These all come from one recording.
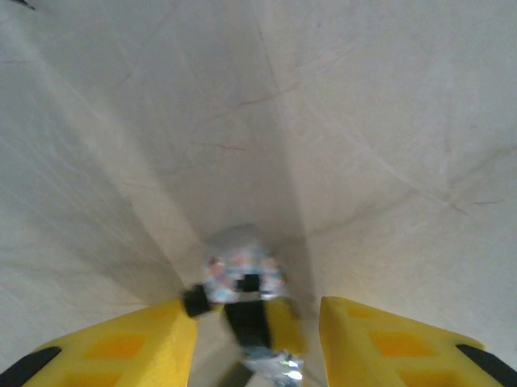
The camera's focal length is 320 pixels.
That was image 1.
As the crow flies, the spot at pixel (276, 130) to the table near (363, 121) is 0.8 inches.
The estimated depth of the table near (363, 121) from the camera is 3.0 inches.
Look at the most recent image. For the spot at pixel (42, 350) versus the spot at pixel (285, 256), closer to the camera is the spot at pixel (42, 350).
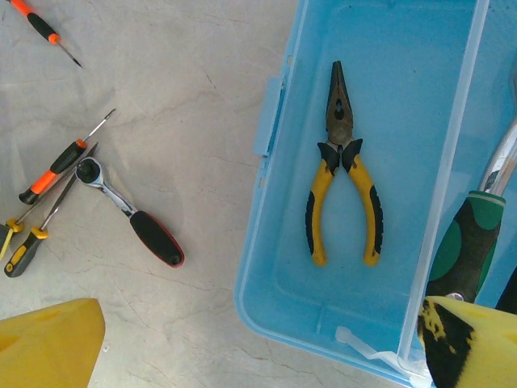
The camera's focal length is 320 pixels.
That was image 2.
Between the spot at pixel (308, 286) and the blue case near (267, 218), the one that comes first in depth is the blue case near (267, 218).
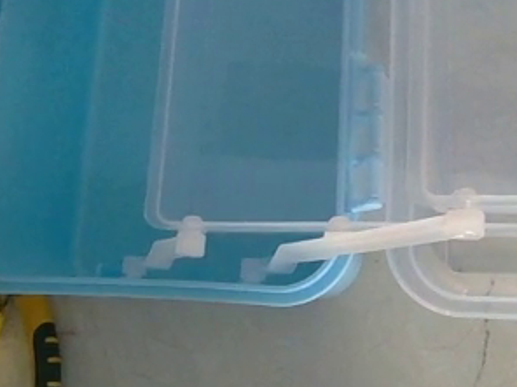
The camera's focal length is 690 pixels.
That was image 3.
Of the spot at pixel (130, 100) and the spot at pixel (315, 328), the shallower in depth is the spot at pixel (315, 328).
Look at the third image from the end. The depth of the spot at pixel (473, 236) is 3.5 inches.
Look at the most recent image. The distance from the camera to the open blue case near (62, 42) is 12.6 inches.
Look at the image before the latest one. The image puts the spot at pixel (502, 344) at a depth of 2.5 inches.
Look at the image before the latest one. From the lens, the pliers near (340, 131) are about 9.7 inches away.
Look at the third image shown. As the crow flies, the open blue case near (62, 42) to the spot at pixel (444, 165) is 7.2 inches.
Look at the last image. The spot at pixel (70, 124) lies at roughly 12.9 inches from the camera.
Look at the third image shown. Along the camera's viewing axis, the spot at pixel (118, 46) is 13.6 inches out.
